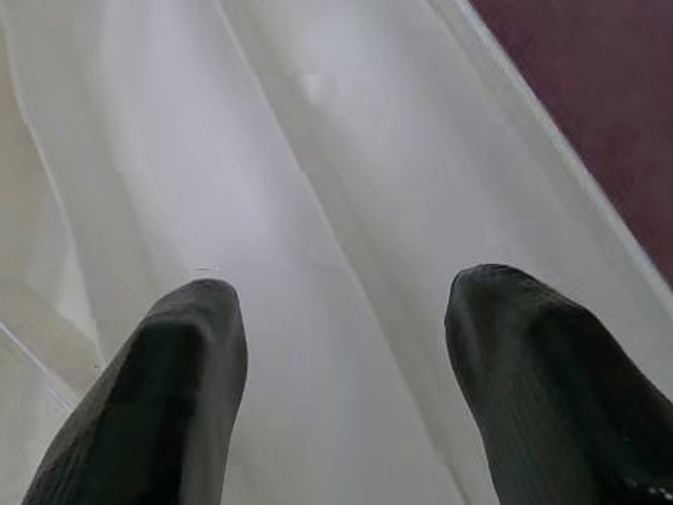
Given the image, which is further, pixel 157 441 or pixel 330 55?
pixel 330 55

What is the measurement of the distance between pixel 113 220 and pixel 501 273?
0.377 ft

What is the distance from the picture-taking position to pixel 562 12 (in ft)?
0.514

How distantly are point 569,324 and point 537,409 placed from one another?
11mm

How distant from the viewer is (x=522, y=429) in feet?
0.249

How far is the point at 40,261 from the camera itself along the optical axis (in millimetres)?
171

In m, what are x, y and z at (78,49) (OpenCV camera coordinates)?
(-0.085, -0.067, 0.198)

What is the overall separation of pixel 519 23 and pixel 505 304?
10.1 centimetres

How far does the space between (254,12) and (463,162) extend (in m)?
0.076

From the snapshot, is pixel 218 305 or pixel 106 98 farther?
pixel 106 98

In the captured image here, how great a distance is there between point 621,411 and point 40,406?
0.477ft

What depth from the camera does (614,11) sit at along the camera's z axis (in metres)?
0.153

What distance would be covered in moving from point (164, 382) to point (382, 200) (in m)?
0.097

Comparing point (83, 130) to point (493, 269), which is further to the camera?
point (83, 130)

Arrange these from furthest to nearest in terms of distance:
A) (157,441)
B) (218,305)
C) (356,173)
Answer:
(356,173), (218,305), (157,441)

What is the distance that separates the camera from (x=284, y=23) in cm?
17.4

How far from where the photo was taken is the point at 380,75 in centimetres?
16.2

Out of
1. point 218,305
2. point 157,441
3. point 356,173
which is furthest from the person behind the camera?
point 356,173

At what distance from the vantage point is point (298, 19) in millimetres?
173

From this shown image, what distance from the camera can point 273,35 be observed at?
0.174 meters

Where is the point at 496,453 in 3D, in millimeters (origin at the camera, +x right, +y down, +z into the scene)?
(22, 28, 87)

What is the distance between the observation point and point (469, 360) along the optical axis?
0.310ft

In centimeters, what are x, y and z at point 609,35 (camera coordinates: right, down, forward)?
(6.5, -5.2, 15.2)
